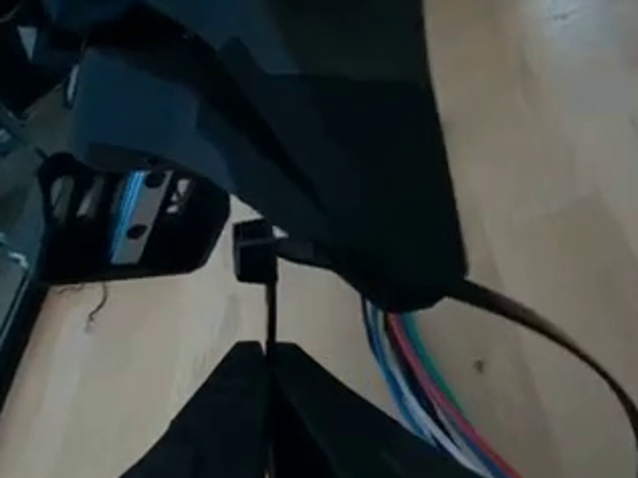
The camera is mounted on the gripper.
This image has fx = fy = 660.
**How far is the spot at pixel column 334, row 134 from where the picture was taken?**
0.097 meters

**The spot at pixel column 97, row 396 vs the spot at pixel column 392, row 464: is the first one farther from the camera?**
yes

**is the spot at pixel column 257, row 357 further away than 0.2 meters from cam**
no

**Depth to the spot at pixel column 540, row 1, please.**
0.377 meters

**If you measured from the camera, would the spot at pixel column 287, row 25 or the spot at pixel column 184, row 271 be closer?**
the spot at pixel column 287, row 25

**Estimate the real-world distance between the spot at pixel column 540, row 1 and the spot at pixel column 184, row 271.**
0.275 meters

